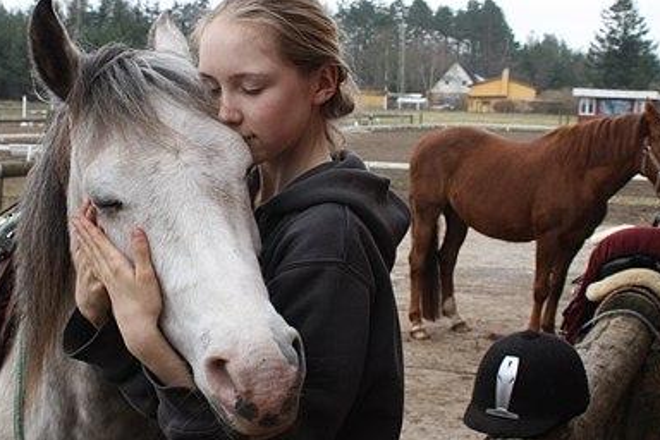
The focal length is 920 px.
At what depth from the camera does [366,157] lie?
23.5 metres

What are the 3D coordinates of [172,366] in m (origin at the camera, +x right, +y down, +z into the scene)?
(-0.22, 0.21, 1.29)

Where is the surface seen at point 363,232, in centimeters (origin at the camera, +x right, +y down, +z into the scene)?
(5, 2, 128)

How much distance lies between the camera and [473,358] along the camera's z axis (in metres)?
7.01

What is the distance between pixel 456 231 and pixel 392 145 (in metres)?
19.6

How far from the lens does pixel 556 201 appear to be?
7582 mm

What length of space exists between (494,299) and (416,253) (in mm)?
1607

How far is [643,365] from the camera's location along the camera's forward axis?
3.24m

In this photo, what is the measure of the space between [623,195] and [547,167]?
10.7 m

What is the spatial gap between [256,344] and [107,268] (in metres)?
0.37

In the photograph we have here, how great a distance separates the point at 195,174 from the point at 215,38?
22 centimetres

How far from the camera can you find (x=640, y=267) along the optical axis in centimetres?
348

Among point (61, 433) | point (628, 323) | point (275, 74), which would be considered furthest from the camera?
point (628, 323)

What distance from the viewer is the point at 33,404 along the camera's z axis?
6.65 ft

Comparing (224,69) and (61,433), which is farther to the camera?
(61,433)

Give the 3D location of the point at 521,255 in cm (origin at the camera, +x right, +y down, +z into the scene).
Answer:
(241, 44, 1196)

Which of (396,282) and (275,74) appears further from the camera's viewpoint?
(396,282)

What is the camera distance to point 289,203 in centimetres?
135

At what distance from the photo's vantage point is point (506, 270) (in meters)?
10.7

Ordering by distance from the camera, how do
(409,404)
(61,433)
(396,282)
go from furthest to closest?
1. (396,282)
2. (409,404)
3. (61,433)

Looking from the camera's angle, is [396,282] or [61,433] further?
[396,282]

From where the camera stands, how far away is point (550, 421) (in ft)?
6.60

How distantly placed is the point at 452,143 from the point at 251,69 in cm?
706
